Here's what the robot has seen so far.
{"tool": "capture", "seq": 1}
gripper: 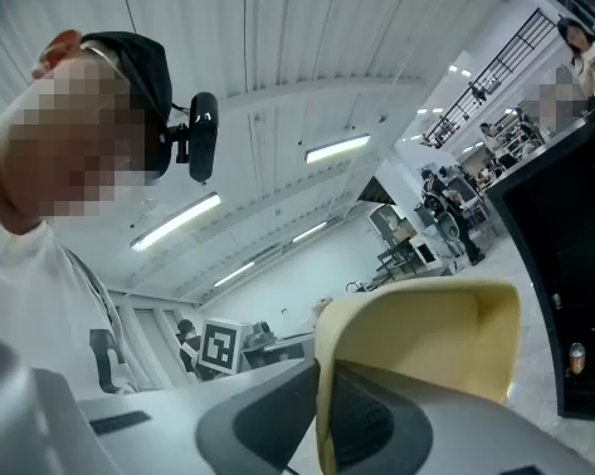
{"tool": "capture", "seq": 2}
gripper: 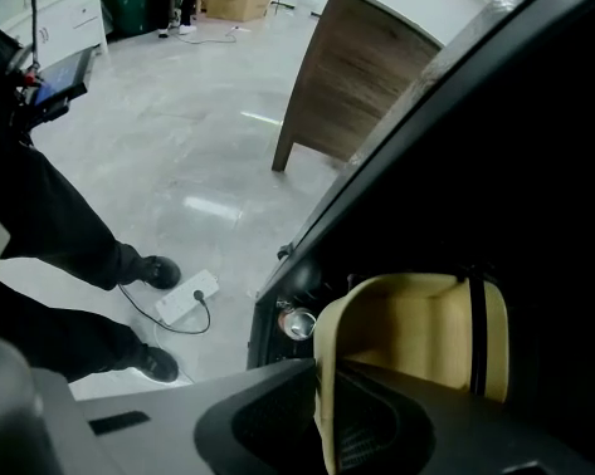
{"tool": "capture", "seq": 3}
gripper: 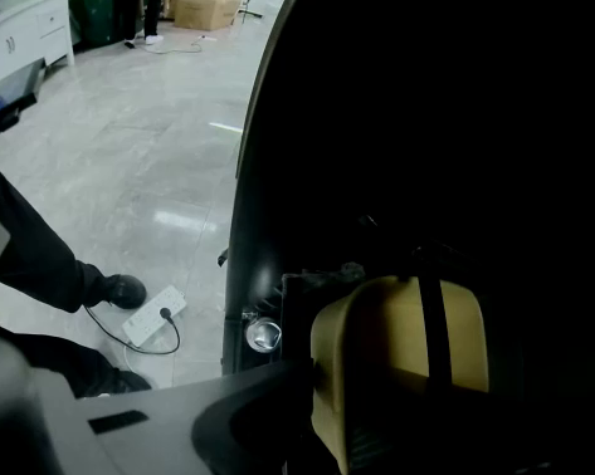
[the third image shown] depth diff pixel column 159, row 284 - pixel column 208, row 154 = -0.3 meters
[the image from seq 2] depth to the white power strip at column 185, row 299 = 0.6 meters
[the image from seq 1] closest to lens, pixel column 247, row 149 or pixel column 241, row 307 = Pixel column 247, row 149
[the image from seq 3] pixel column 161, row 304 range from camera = 0.6 meters
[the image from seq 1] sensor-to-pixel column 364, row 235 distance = 4.8 meters
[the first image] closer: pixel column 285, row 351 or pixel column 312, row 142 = Pixel column 285, row 351
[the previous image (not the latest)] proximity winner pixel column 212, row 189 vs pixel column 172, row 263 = Pixel column 172, row 263
